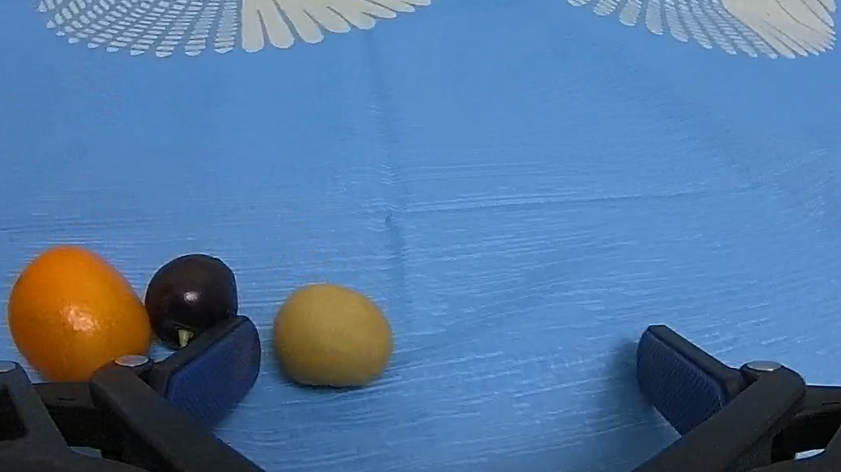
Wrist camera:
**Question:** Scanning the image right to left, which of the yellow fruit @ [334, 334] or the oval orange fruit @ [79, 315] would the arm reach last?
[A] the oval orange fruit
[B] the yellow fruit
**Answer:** A

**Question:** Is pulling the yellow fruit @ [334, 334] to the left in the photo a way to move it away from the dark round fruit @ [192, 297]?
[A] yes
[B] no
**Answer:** B

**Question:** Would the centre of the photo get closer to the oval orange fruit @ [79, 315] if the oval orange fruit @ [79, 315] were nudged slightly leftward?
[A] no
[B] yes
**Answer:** A

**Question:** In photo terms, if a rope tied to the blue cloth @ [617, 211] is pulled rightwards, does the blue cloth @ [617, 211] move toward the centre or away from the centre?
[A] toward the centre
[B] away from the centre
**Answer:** B

